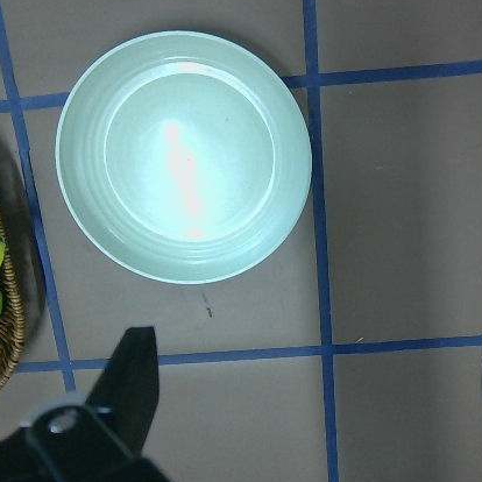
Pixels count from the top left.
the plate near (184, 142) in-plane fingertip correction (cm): left by 9.4, up by 3.1
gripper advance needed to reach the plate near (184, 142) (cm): 28.1
